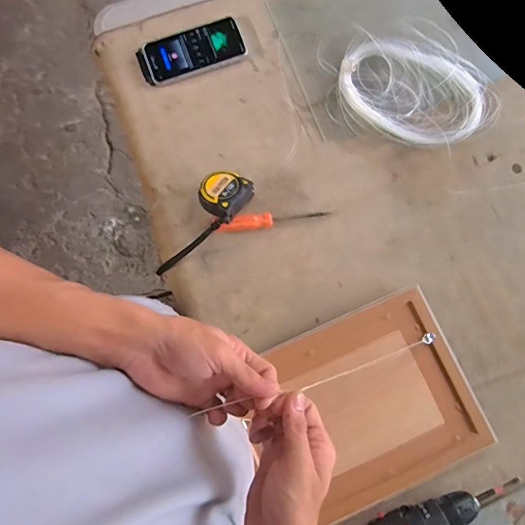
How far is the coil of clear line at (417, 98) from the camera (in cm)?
64.3
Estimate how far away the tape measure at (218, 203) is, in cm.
60.7
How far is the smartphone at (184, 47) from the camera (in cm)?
65.9
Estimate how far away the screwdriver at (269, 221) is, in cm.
60.9
